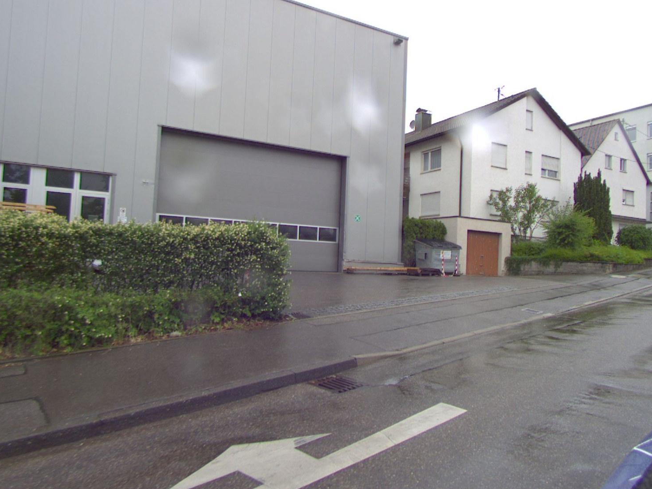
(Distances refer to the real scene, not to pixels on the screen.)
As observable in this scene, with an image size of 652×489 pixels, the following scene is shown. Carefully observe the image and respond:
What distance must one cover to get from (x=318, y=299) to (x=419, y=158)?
70.9ft

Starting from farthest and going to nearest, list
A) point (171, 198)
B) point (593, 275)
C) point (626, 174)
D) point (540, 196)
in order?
1. point (626, 174)
2. point (540, 196)
3. point (593, 275)
4. point (171, 198)

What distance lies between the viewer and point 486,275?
18972 mm

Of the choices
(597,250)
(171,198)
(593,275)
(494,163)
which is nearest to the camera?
(171,198)

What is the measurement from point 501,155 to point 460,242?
8.21 m

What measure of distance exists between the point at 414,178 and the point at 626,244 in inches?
475

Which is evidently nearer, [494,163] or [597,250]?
[597,250]

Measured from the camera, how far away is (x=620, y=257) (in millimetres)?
21283

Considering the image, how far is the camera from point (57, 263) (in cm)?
604

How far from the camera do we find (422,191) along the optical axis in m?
29.0

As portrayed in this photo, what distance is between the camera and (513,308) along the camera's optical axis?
394 inches

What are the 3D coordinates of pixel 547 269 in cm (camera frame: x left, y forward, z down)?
(-1051, 2179, 113)

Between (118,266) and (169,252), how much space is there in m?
0.76

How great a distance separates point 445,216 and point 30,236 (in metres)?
19.2

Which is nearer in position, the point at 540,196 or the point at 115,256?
the point at 115,256

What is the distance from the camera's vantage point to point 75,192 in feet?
46.8

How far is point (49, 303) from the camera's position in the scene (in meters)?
5.08

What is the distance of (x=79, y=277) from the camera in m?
6.07

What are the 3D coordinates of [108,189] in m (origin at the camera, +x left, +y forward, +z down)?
(7.53, 14.67, -1.83)

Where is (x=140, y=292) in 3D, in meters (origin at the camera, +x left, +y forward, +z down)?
(2.65, 6.11, 0.66)

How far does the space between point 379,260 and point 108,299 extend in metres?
15.5

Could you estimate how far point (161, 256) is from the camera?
655 centimetres

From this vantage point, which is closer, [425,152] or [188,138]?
[188,138]
